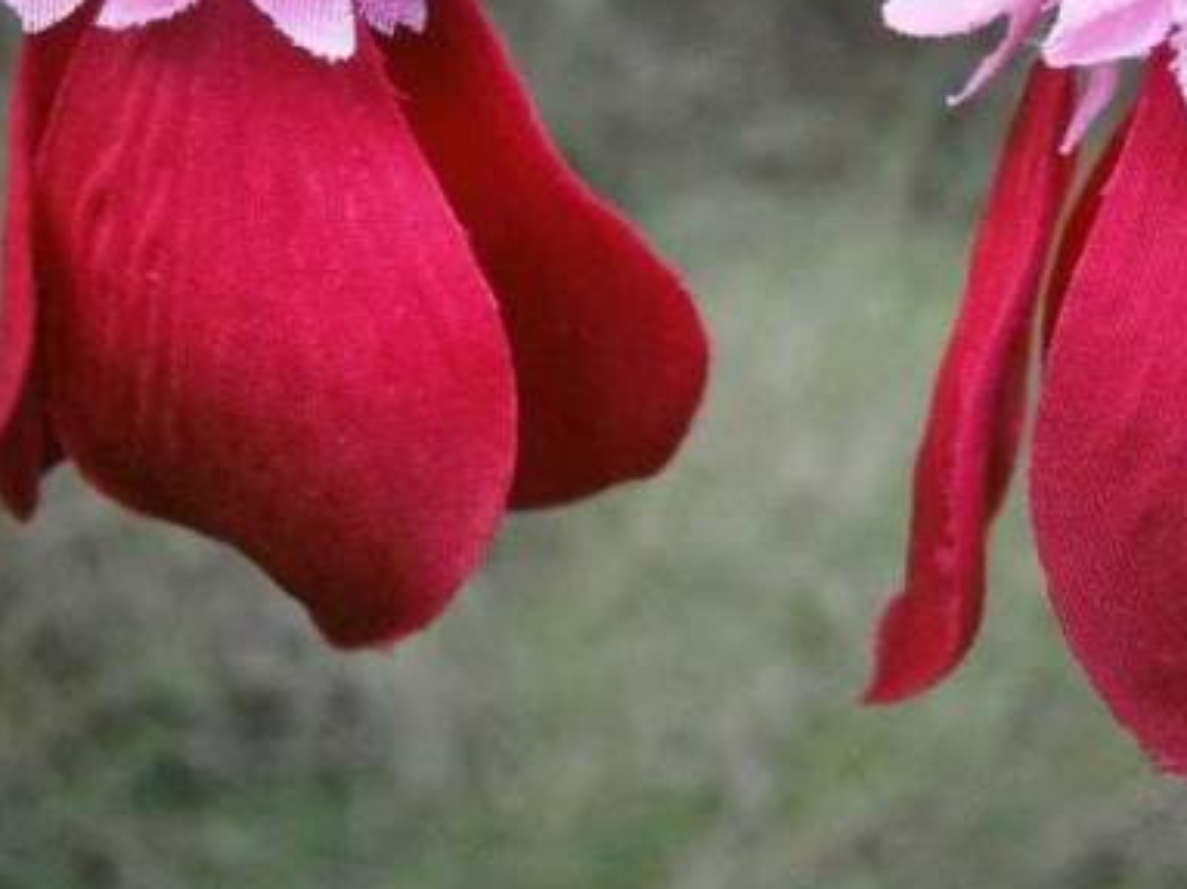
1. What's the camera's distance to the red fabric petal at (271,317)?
It's roughly 0.233 metres from the lens.
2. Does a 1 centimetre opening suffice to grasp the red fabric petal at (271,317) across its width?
Nope.
